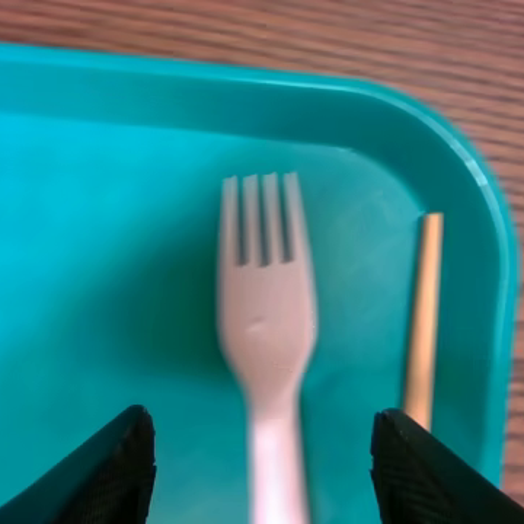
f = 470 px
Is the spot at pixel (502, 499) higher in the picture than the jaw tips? No.
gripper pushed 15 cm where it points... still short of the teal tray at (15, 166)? No.
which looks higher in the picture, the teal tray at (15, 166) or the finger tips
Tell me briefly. In the picture, the teal tray at (15, 166) appears higher than the finger tips.
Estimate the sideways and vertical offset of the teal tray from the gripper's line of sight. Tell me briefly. Translate 7.2 cm to the left and 3.9 cm up.
